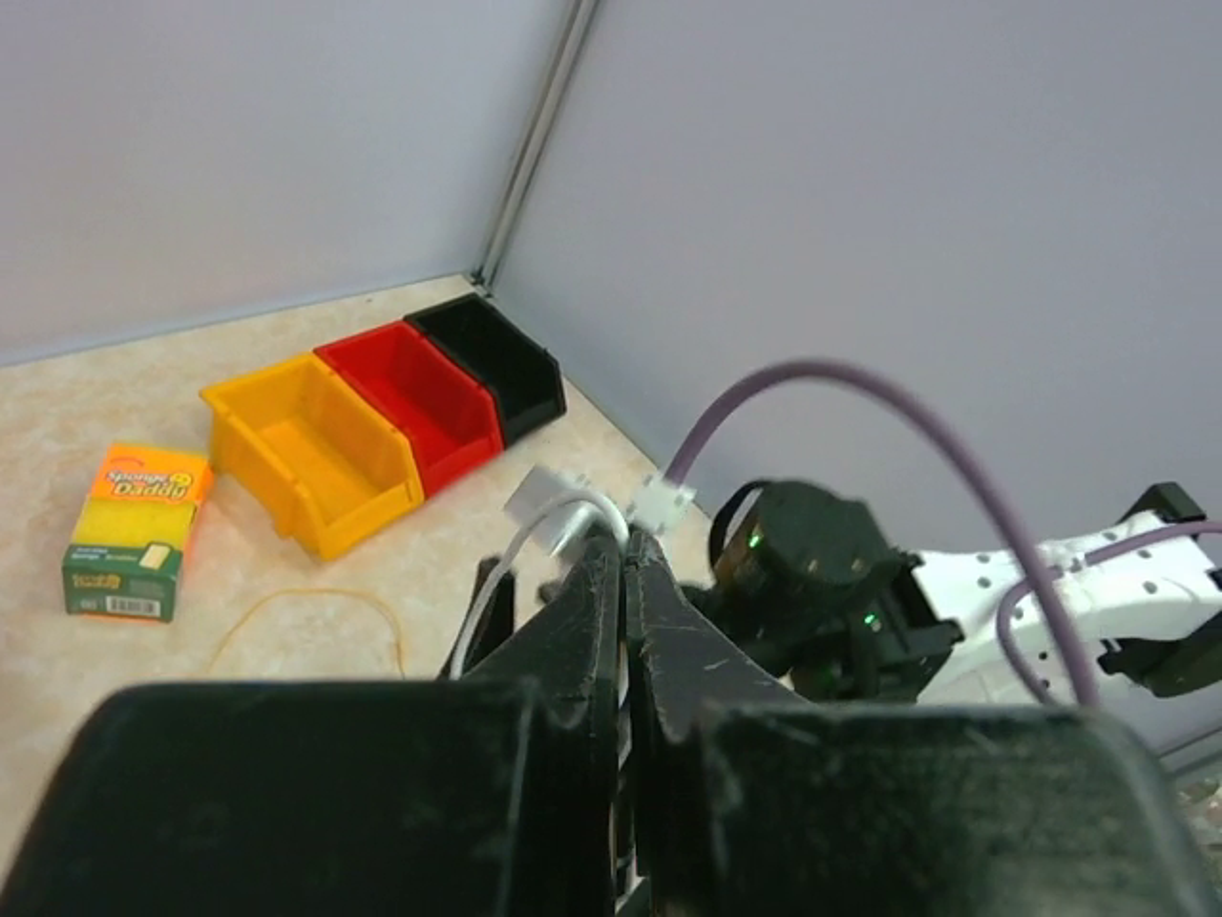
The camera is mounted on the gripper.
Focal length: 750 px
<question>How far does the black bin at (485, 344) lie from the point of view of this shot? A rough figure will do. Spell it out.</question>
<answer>ninety-two centimetres</answer>
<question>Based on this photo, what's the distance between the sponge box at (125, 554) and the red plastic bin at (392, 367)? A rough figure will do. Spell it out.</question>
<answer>thirty-seven centimetres</answer>
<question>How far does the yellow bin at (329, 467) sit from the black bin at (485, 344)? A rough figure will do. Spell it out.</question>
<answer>twenty-seven centimetres</answer>
